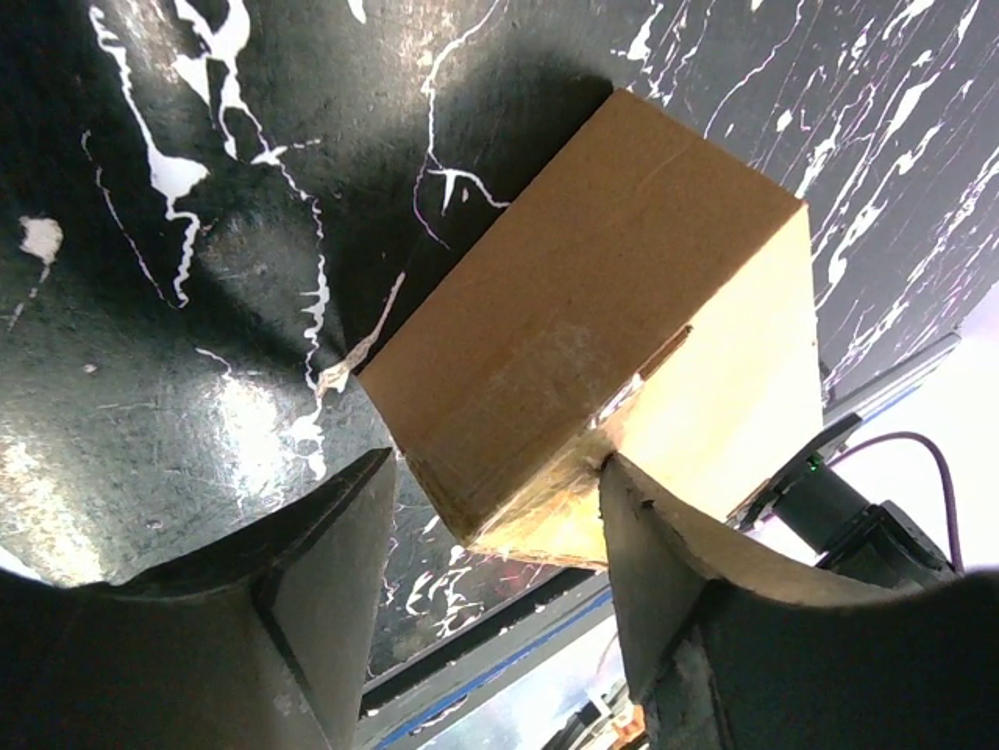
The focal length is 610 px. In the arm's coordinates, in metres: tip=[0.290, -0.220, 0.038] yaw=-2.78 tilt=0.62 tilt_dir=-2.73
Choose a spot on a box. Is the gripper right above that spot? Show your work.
Box: pixel (629, 313)
Spot straight below the gripper: (493, 459)
Offset right in the picture ≈ 0.023 m
Offset up in the picture ≈ 0.046 m
Picture right, in the arm's axes = (cos(yaw), sin(yaw)) = (cos(-2.78), sin(-2.78)) = (-0.935, -0.354)
Picture up, in the arm's axes = (-sin(yaw), cos(yaw)) = (0.354, -0.935)
Move = offset right × picture right + offset up × picture up = 0.023 × (-0.935, -0.354) + 0.046 × (0.354, -0.935) = (-0.005, -0.051) m
Target = tip + move = (0.290, -0.220) + (-0.005, -0.051) = (0.285, -0.271) m
Length of the move = √((-0.005)² + (-0.051)²) = 0.051 m
Lined up (within 0.02 m)? 0.051 ≥ 0.02, so no
